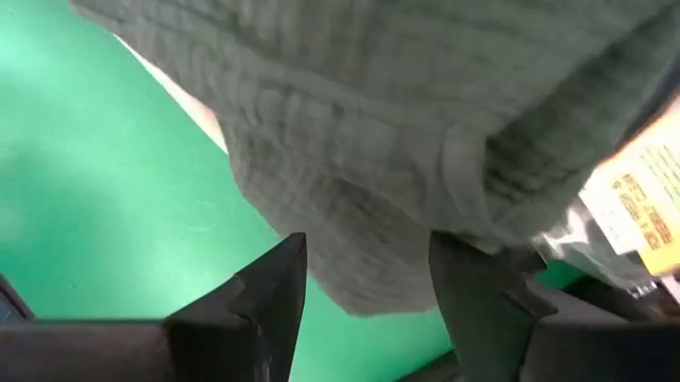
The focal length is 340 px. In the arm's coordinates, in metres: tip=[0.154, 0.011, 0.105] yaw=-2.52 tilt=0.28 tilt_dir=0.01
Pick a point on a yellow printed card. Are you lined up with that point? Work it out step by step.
Yellow printed card: pixel (643, 202)
Spot straight below the gripper: (397, 187)
Error right in the image ≈ 0.111 m
Error up in the image ≈ 0.007 m, ignoring height (the point only appears below the landing spot because of the viewpoint)
Image right, in the arm's axes = (cos(yaw), sin(yaw)) = (cos(-2.52), sin(-2.52)) = (-0.813, -0.582)
Image up, in the arm's axes = (-sin(yaw), cos(yaw)) = (0.582, -0.813)
Move = error right · image right + error up · image up = 0.111 · (-0.813, -0.582) + 0.007 · (0.582, -0.813) = (-0.086, -0.070) m
Goal = tip + move = (0.154, 0.011) + (-0.086, -0.070) = (0.068, -0.059) m
Length of the move = √((-0.086)² + (-0.070)²) = 0.111 m
Lined up (within 0.02 m)? 0.111 ≥ 0.02, so no
